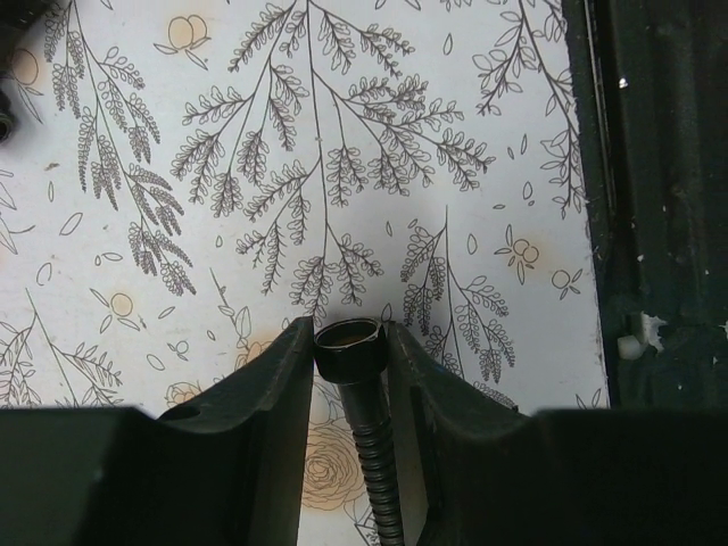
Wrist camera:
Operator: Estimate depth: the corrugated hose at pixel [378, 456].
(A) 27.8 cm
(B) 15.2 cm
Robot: B
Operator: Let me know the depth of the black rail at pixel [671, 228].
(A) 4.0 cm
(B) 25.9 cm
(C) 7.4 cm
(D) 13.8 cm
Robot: D
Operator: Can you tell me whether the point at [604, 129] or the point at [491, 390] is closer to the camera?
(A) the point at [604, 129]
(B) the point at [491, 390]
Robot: A
